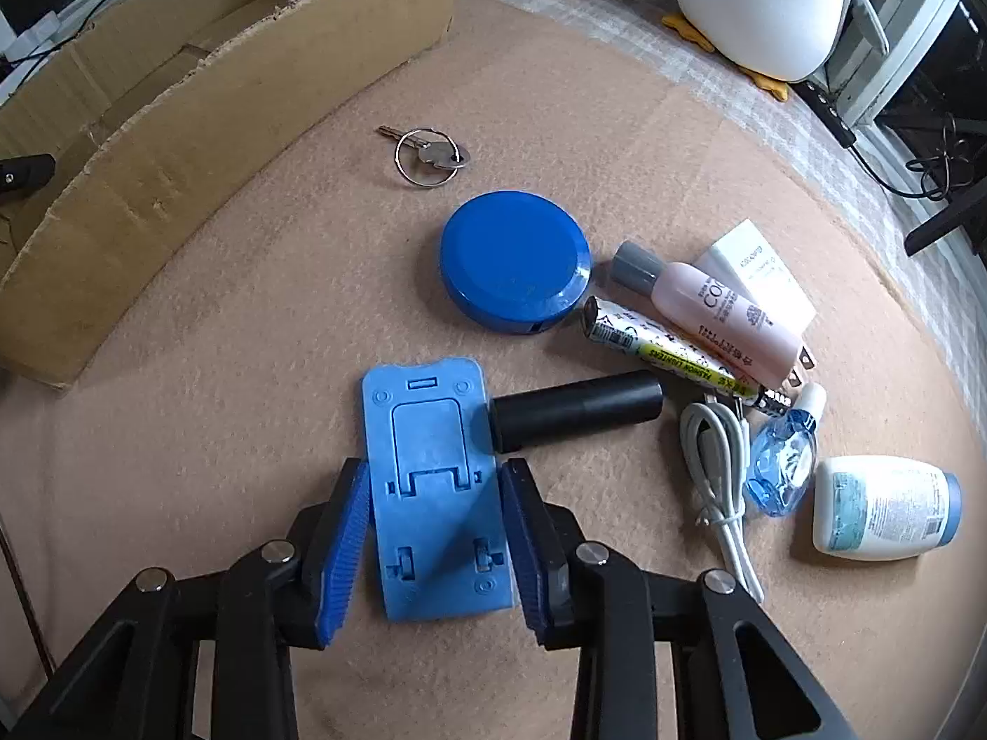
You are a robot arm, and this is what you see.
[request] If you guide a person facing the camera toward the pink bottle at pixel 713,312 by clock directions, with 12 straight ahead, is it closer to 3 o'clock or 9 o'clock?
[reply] 9 o'clock
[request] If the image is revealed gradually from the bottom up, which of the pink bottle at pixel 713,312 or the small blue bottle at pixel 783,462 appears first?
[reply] the small blue bottle
